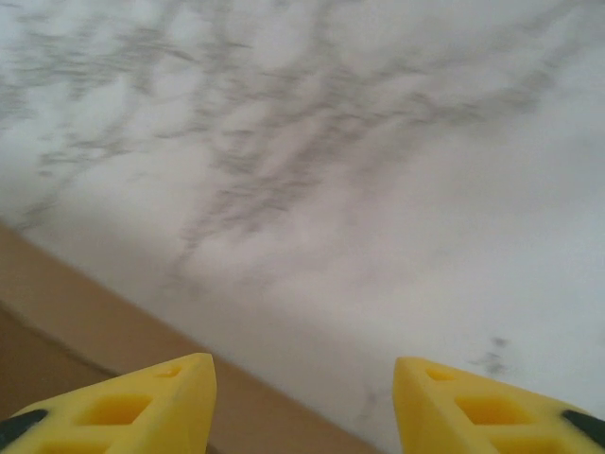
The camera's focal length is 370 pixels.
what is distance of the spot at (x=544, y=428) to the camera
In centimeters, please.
5.8 centimeters
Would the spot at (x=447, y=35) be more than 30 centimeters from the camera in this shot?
no
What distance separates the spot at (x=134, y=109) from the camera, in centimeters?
17.4 centimeters
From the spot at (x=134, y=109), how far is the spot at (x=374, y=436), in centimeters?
18.0 centimeters
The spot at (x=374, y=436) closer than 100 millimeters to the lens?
no
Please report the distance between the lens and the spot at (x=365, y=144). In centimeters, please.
14.9 centimeters
